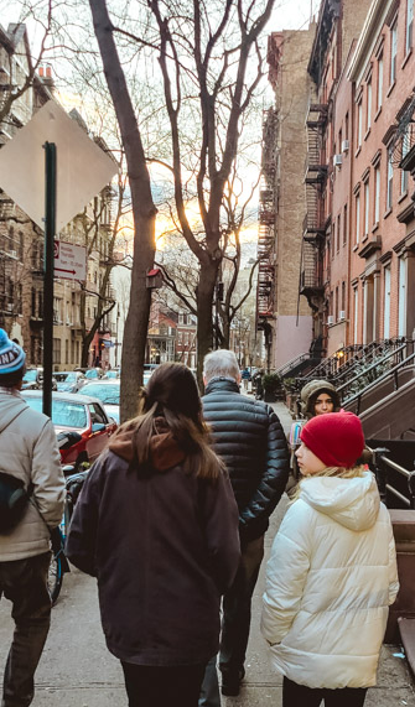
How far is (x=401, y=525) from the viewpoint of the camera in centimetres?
503

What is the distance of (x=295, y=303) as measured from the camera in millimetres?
46232

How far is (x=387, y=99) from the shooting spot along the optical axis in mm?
22323

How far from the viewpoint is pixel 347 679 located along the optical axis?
2.46 meters

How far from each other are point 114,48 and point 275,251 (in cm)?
4248

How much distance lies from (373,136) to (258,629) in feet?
72.2

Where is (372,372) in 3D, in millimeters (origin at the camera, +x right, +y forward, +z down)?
(3924, 16960, 447)

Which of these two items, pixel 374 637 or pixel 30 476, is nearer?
pixel 374 637

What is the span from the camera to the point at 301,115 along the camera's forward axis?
1888 inches

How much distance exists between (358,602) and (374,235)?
21945 mm

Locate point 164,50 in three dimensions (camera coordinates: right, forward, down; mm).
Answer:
(-792, 13776, -5589)

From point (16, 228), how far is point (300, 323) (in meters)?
20.1

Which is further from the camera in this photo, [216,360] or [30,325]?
[30,325]

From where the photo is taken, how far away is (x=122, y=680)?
174 inches

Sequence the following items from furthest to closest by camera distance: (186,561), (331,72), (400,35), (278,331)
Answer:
(278,331), (331,72), (400,35), (186,561)

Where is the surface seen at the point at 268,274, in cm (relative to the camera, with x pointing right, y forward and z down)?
(505, 6001, -652)

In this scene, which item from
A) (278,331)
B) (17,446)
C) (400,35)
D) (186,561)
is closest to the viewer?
(186,561)

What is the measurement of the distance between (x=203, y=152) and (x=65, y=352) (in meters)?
44.1

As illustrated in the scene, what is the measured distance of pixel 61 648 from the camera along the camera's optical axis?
498cm

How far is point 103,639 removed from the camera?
5.11m

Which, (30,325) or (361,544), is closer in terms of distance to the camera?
(361,544)

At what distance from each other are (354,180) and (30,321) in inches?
1179

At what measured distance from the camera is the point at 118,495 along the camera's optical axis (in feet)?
8.00
